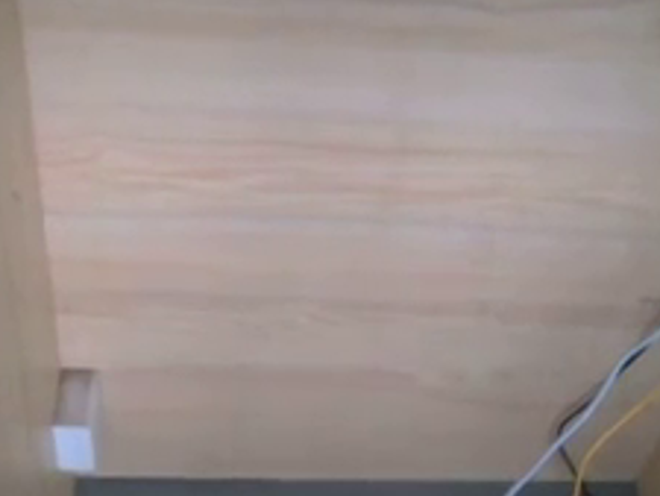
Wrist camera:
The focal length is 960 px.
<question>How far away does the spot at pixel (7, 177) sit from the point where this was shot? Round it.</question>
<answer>That's 75 cm.</answer>
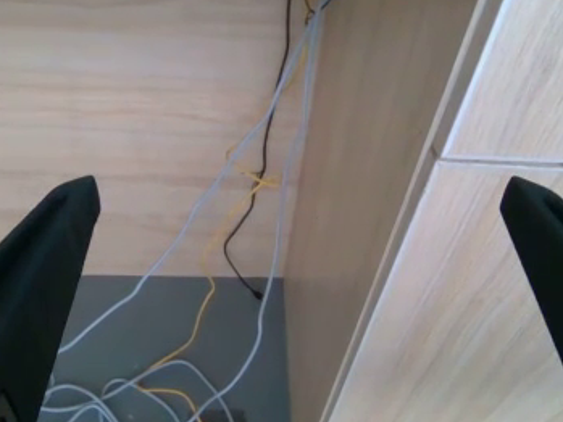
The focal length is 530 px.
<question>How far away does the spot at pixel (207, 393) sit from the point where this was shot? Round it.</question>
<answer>That's 111 cm.</answer>
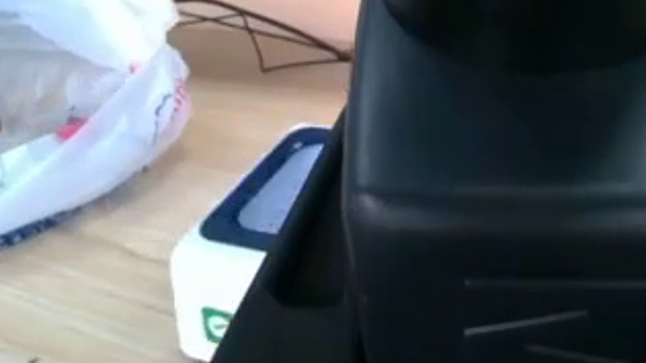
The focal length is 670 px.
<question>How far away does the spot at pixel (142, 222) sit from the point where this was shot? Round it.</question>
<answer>That's 44 cm.</answer>
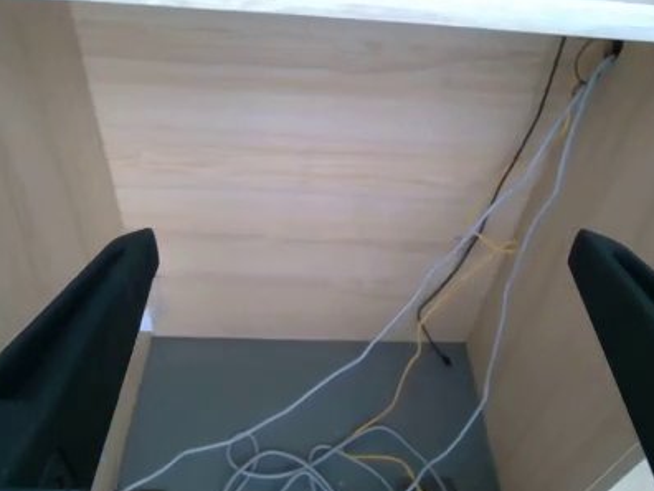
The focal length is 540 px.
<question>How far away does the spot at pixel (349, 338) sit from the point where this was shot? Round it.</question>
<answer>That's 128 cm.</answer>
